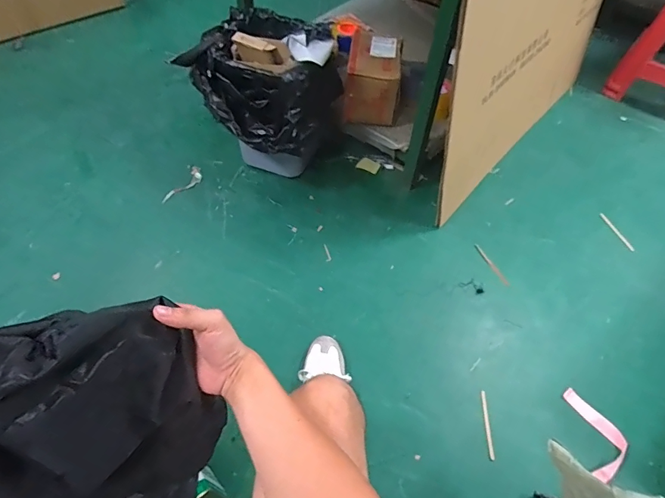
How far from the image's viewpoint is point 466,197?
1.369 metres

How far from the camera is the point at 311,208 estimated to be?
1337 mm

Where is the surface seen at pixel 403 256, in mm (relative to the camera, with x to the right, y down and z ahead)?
(203, 21, 1228)

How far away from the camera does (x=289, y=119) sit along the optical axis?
1.121 meters

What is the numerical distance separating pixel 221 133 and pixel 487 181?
2.938 ft

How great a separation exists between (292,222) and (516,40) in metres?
0.791

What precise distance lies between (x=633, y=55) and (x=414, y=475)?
167.6 cm

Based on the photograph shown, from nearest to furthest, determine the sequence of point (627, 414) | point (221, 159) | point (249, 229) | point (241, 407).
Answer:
point (241, 407), point (627, 414), point (249, 229), point (221, 159)

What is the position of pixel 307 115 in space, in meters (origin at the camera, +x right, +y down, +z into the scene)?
(-0.070, -0.368, 1.182)

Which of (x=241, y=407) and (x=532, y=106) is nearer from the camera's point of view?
(x=241, y=407)

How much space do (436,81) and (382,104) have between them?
204 mm

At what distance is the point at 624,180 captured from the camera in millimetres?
1442

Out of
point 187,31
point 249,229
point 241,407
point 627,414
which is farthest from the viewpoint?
point 187,31

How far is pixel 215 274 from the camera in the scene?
46.53 inches

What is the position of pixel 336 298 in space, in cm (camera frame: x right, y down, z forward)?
(1.2, 13.2, 115.5)

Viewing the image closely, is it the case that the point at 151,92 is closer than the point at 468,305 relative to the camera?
No

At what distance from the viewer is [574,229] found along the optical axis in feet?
4.353

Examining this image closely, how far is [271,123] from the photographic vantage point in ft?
3.807

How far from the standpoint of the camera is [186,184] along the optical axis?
1.366 m

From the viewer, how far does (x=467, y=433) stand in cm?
95.6

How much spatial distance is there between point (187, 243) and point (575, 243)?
3.761 feet

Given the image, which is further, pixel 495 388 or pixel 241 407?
pixel 495 388

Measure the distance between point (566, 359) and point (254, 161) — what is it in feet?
3.446
